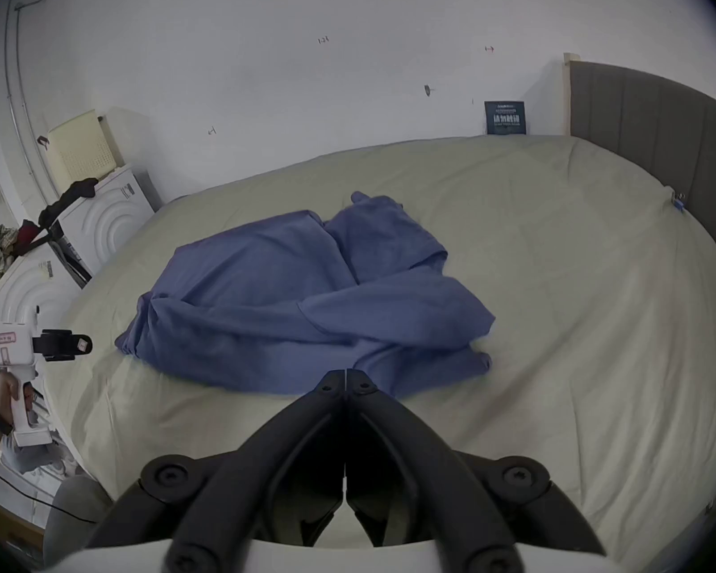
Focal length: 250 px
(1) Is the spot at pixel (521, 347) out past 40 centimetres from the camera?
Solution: No
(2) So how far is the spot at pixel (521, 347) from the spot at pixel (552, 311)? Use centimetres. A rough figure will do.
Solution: About 7 centimetres
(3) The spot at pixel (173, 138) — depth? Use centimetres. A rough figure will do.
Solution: About 94 centimetres
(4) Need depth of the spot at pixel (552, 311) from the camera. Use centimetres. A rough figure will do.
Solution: About 24 centimetres
